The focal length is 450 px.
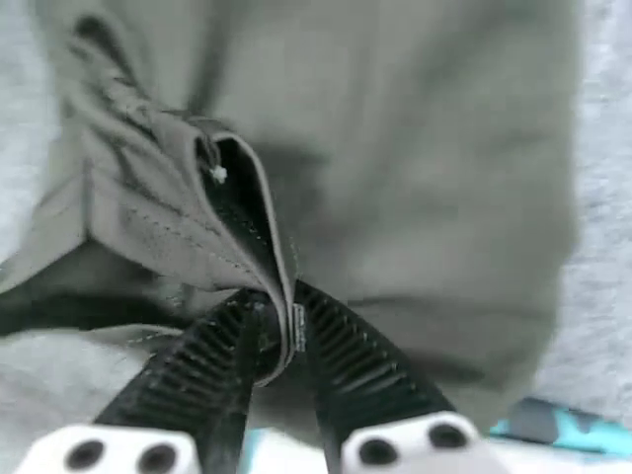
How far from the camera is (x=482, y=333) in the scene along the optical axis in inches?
5.72

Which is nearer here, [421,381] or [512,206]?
[421,381]

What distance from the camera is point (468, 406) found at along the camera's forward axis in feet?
0.50

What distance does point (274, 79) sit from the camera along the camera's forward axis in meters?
0.13

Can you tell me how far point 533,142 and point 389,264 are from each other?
0.178ft

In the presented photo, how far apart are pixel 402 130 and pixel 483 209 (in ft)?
0.11

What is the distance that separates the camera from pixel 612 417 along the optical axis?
0.19 meters

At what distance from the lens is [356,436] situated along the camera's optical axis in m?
0.08

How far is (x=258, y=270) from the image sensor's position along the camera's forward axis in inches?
4.97

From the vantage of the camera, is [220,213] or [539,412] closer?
[220,213]

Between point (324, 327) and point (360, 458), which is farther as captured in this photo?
point (324, 327)

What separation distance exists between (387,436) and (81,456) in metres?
0.05

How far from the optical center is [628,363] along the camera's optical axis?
0.17 meters

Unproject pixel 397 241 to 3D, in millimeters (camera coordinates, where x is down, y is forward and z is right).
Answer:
(3, 139, 27)

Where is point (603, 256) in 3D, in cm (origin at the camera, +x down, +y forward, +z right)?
(0.9, 15.3, 10.0)

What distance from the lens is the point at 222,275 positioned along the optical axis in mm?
138
